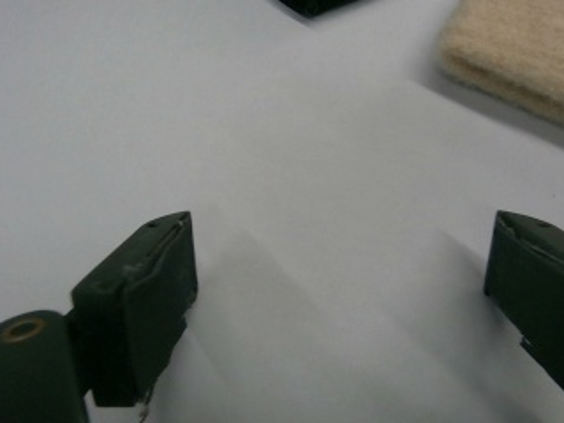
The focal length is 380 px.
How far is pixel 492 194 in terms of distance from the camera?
0.368 ft

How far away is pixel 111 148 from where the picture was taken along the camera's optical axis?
133 mm

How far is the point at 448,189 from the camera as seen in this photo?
114 millimetres

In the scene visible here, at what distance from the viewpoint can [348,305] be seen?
0.331 ft

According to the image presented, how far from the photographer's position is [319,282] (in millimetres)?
104

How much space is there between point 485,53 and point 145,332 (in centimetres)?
12.4

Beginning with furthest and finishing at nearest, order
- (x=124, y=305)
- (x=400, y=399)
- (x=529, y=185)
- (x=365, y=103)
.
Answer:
(x=365, y=103) > (x=529, y=185) > (x=400, y=399) > (x=124, y=305)

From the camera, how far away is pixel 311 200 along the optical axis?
117 millimetres

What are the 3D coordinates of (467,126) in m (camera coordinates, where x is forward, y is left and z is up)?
(0.125, -0.063, 0.029)

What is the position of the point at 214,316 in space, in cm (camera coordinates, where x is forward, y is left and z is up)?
(10.3, 1.8, -2.8)

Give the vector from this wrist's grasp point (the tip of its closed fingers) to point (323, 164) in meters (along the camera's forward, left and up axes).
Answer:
(0.011, 0.003, 0.024)

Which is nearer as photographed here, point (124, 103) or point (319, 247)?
point (319, 247)

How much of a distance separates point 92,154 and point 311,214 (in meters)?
0.077

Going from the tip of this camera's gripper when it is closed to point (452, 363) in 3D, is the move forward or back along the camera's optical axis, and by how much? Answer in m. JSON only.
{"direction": "back", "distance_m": 0.020}

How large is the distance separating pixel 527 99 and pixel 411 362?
9.3 cm

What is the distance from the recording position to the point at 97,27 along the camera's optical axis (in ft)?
0.545

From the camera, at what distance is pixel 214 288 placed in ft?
0.349

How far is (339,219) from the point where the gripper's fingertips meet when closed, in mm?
6

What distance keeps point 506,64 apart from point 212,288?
0.368ft

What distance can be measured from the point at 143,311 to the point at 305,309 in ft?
0.151

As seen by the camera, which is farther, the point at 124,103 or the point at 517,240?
the point at 124,103

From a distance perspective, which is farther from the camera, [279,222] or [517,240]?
[279,222]

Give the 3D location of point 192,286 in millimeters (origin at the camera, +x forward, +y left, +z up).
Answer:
(103, 23, -20)

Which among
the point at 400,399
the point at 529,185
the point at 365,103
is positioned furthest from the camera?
the point at 365,103

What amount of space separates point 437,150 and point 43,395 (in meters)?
0.116

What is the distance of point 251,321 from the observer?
0.101m

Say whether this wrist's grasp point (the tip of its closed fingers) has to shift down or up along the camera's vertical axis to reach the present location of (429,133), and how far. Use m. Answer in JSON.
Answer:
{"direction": "up", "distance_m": 0.035}
